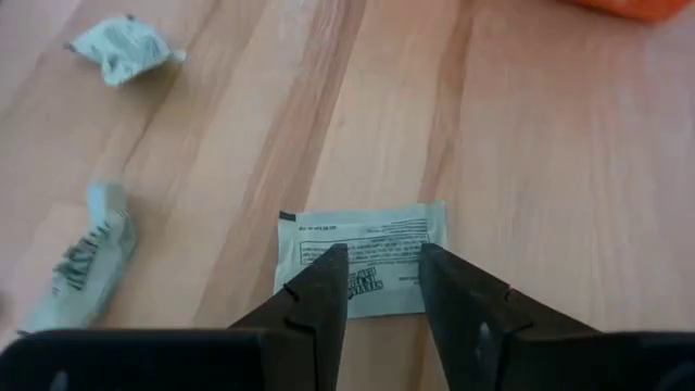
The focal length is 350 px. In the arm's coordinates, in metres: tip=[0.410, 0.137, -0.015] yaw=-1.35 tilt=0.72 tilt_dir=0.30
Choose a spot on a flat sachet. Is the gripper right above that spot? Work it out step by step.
Flat sachet: at (364, 261)
Where the gripper would land: (383, 258)
Gap right in the picture: about -0.006 m
Gap up in the picture: about -0.002 m
Picture right, in the arm's axes = (cos(yaw), sin(yaw)) = (cos(-1.35), sin(-1.35)) = (0.219, -0.976)
Picture up, in the arm's axes = (-sin(yaw), cos(yaw)) = (0.976, 0.219)
Move = gap right * picture right + gap up * picture up = -0.006 * (0.219, -0.976) + (-0.002) * (0.976, 0.219) = (-0.003, 0.005) m
New position = tip + move = (0.410, 0.137) + (-0.003, 0.005) = (0.407, 0.142) m
Length of the move = sqrt((-0.003)^2 + 0.005^2) = 0.006 m
Lined up (within 0.02 m)? 0.006 < 0.02, so yes
